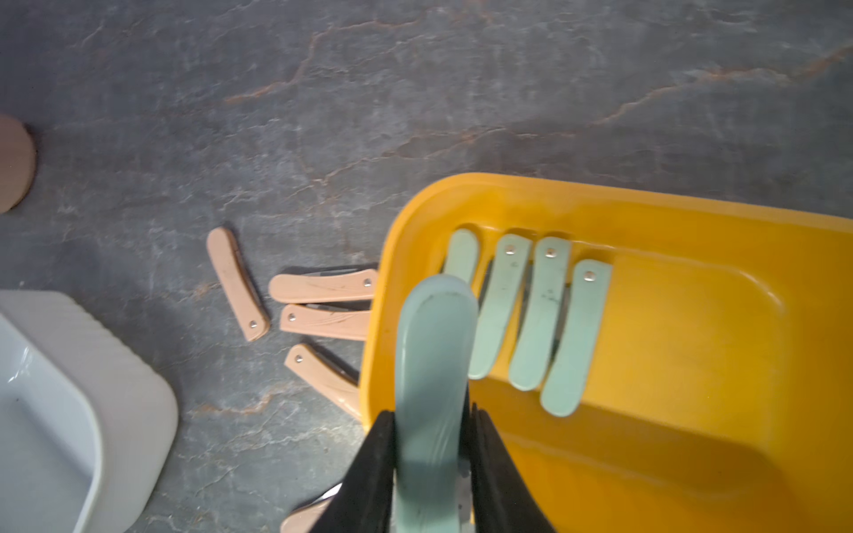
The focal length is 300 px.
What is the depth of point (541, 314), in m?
0.194
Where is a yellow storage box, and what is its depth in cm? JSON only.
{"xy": [692, 221], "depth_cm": 14.5}
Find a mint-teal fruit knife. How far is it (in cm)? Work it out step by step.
Position in the image: (433, 360)
Opposite edges: (395, 401), (463, 407)
Apparent size = √((463 - 395)² + (407 - 401)²) = 68 px
Actual size ≈ 2.1 cm
Distance from the camera = focal length × actual size / apparent size = 300 × 2.1 / 68 = 9.3 cm
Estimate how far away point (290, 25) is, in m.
0.265
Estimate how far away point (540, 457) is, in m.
0.195
